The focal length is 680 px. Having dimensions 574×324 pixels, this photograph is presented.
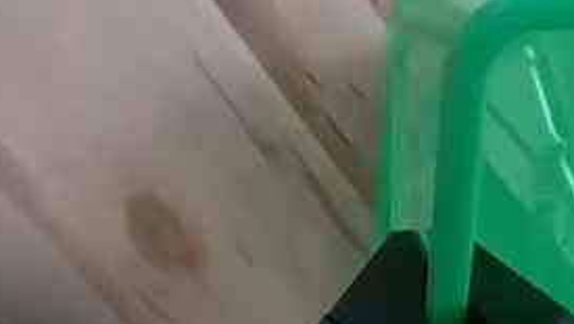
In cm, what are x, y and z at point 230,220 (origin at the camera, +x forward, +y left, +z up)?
(25.2, 2.0, -2.1)

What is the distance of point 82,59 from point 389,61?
10.8cm

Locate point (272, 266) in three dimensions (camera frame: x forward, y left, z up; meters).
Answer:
(0.253, 0.005, -0.038)

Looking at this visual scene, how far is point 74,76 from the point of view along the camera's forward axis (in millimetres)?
247

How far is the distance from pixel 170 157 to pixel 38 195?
0.157ft

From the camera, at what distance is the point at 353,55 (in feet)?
0.806

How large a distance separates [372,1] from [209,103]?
0.070 metres

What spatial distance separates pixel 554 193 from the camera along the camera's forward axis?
0.741ft

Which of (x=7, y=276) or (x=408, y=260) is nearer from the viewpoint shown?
(x=408, y=260)

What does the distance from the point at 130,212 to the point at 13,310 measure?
0.178ft

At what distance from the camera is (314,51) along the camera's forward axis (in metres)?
0.245

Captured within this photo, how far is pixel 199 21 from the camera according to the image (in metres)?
0.245

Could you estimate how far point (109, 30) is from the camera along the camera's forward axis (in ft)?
0.804

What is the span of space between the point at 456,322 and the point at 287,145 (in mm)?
172

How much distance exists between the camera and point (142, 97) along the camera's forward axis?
0.812 feet

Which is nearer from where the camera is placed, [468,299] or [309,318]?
[468,299]

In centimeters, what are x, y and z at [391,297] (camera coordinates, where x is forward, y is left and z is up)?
(7.9, -1.2, -1.6)

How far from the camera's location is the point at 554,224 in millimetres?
227

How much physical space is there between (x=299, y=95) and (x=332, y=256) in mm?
61

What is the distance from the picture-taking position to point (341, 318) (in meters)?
0.074
